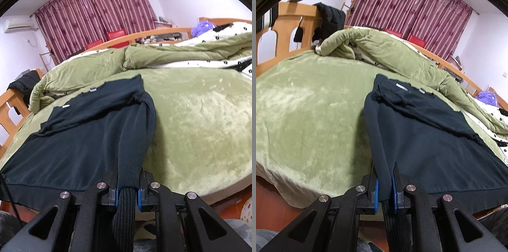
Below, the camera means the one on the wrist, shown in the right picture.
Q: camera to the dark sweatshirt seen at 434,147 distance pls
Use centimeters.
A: It's about 27.9 cm away.
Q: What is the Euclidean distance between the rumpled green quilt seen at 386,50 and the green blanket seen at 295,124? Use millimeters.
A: They're about 720 mm apart.
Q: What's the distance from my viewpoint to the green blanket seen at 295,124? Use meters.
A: 0.207 m or so.
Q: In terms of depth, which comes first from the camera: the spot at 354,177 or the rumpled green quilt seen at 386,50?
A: The closer one is the spot at 354,177.
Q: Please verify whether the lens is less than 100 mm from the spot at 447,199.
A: Yes.
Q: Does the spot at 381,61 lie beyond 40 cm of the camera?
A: Yes.
